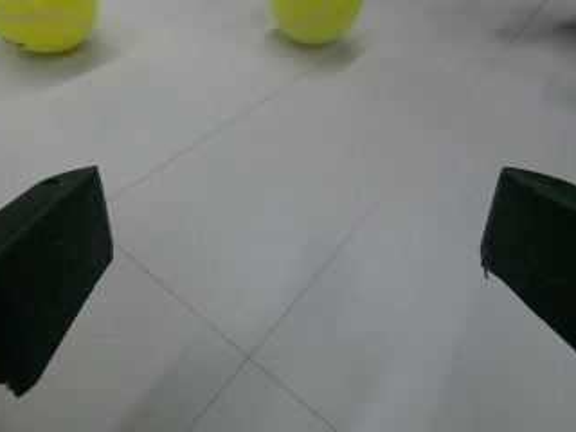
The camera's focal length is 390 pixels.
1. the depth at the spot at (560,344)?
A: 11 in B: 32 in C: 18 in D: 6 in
D
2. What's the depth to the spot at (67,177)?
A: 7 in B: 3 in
B
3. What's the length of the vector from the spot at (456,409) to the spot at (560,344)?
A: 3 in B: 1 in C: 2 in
C
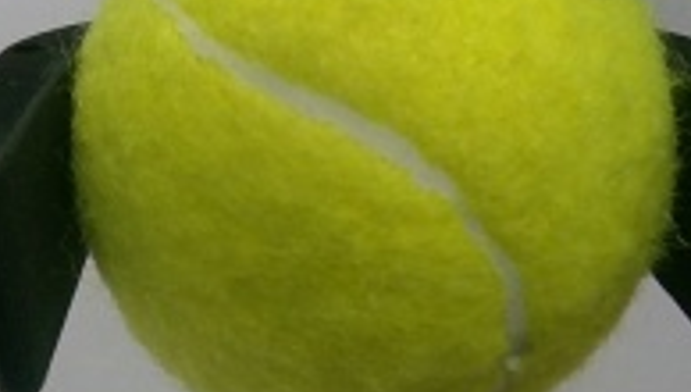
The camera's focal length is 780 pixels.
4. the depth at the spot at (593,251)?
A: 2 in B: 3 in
B
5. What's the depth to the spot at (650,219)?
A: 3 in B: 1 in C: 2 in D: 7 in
A
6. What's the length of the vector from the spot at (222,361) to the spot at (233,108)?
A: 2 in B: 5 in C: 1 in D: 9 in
C
